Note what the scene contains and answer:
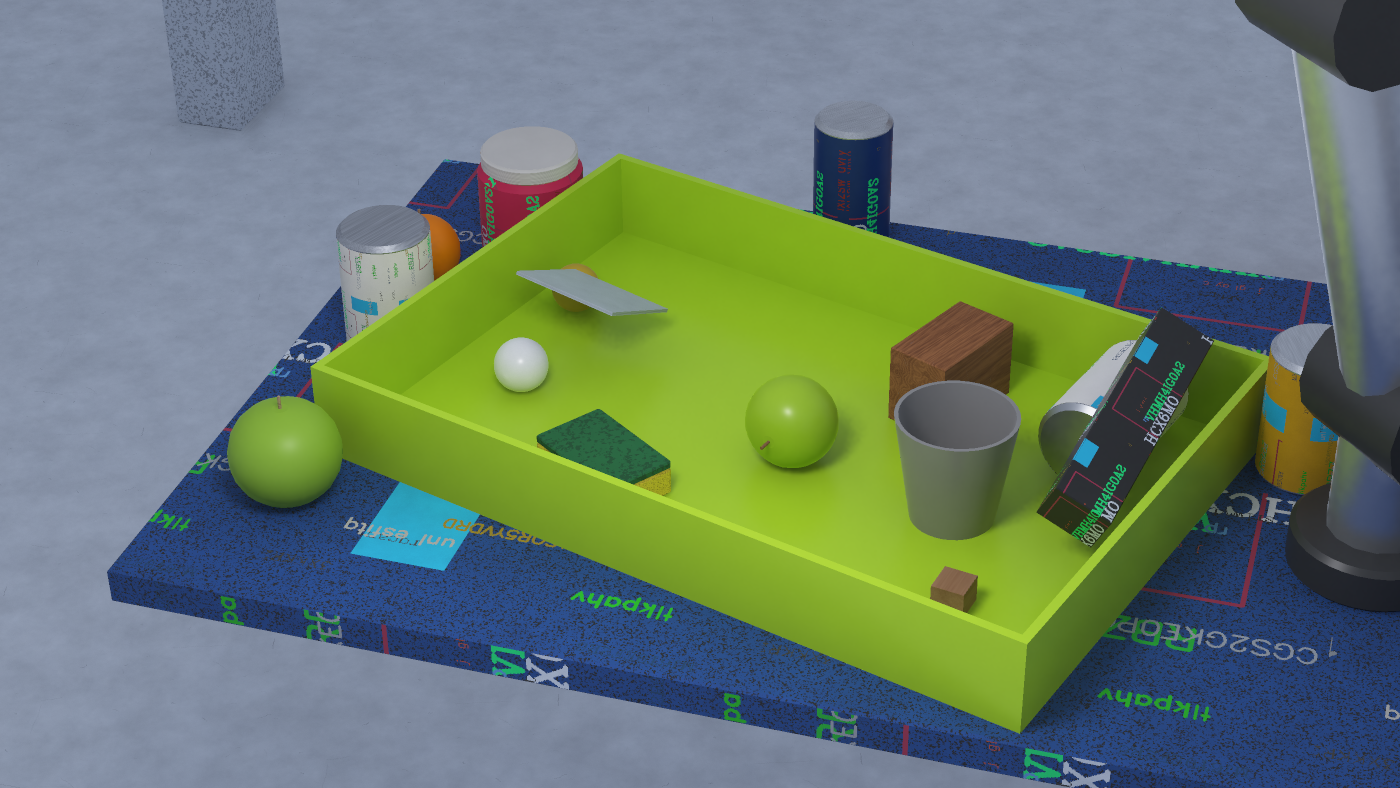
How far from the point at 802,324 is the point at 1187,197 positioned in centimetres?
205.8

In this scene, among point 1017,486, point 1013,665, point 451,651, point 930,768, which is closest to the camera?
point 1013,665

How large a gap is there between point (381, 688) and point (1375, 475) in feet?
5.160

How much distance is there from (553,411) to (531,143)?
0.284m

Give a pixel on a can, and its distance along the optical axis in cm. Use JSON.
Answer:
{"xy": [853, 165], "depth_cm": 211.2}

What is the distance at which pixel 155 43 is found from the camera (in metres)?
4.499

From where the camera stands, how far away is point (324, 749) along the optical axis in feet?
9.626

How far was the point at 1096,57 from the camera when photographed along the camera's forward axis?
4417 mm

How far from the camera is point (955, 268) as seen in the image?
2016mm

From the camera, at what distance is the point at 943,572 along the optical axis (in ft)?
5.783

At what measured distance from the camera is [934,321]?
1953 millimetres

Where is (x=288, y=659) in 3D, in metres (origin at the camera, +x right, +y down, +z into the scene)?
(-0.498, 0.321, 3.070)

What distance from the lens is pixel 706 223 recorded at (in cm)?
214.4

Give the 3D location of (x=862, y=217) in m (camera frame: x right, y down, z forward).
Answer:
(0.137, -0.149, 2.140)

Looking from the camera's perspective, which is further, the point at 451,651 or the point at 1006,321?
the point at 1006,321

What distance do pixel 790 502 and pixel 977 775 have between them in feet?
3.625

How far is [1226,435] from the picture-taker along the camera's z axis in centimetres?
184.5

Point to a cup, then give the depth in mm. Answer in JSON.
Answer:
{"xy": [949, 476], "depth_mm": 1787}

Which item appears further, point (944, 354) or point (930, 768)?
point (930, 768)
